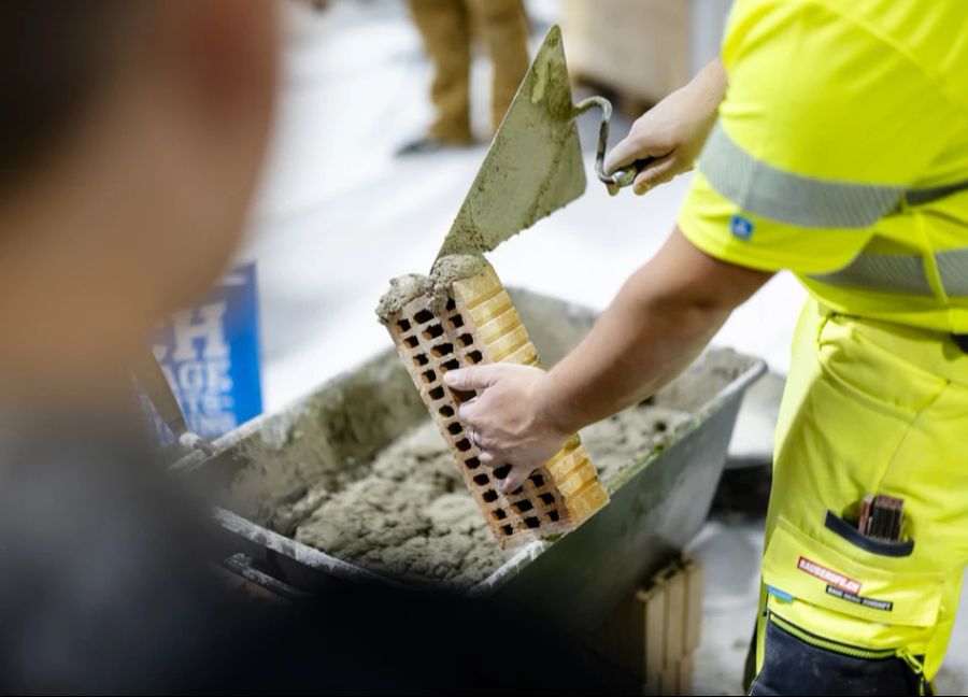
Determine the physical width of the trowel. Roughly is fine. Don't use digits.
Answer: Thirteen centimetres
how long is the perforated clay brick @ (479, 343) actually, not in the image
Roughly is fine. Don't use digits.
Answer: Twenty-seven centimetres
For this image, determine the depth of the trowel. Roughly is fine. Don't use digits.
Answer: One hundred fifty-eight centimetres
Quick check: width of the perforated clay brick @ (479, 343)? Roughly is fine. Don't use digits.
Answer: Twelve centimetres
